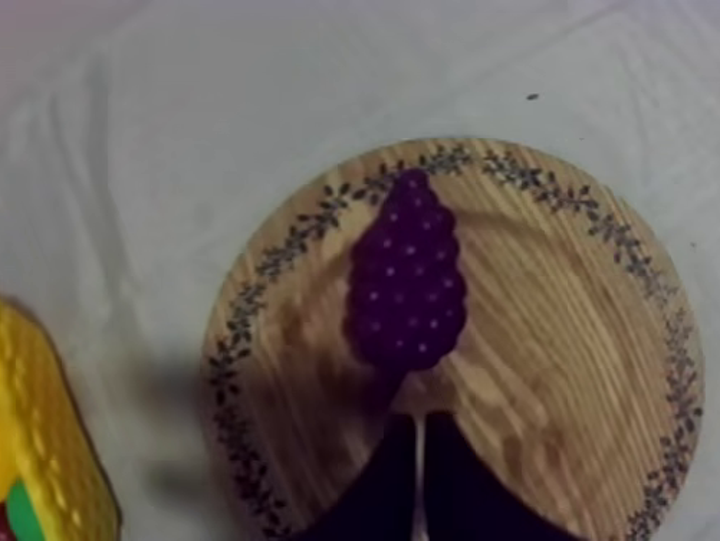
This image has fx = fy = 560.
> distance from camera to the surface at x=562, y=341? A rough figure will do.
33 centimeters
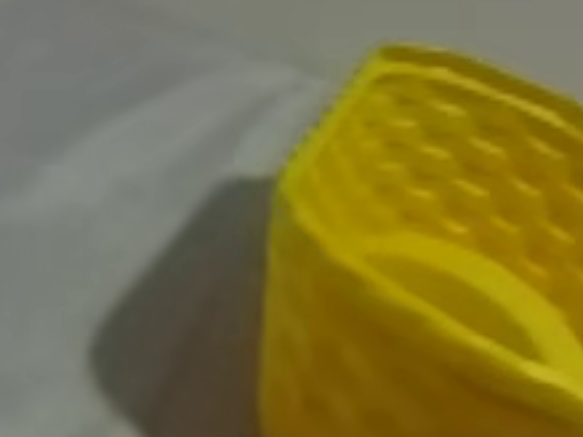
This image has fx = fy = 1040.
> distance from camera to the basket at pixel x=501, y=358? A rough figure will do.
29 centimeters
